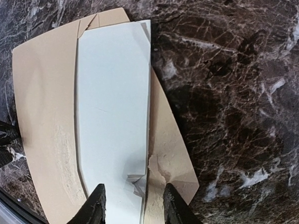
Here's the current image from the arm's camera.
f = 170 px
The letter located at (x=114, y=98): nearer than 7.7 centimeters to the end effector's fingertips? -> Yes.
